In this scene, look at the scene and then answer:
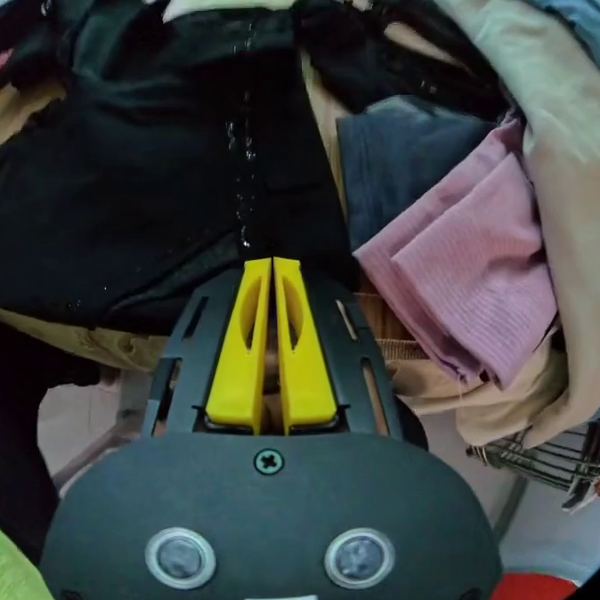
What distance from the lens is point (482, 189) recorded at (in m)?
0.144

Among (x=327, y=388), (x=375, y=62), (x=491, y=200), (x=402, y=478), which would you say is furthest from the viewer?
(x=375, y=62)

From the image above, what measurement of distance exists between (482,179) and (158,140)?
0.262 metres

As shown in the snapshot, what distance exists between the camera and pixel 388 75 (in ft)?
0.673

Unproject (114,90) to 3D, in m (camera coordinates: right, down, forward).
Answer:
(-0.184, -0.209, 0.146)

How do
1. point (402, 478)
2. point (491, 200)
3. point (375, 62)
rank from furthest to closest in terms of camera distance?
point (375, 62), point (491, 200), point (402, 478)

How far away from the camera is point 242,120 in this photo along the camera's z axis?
17.4cm

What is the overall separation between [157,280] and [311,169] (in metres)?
0.139

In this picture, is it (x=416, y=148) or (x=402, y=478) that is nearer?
(x=402, y=478)

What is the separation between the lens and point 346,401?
0.067m

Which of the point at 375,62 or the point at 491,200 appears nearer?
the point at 491,200

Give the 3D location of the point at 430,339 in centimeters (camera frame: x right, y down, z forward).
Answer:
(9.0, 2.8, 15.9)

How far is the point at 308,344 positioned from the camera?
0.265 feet

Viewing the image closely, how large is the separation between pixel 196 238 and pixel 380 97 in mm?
233

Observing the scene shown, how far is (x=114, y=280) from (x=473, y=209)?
0.850 ft

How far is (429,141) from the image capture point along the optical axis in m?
0.165

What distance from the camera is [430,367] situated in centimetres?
18.1

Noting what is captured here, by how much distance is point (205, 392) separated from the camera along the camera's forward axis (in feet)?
0.214

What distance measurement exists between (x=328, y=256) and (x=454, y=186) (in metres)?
0.108

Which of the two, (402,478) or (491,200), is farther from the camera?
(491,200)

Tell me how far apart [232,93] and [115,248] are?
172mm

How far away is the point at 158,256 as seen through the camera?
0.506 feet

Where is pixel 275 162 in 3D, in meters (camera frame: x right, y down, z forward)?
(-0.017, -0.105, 0.172)
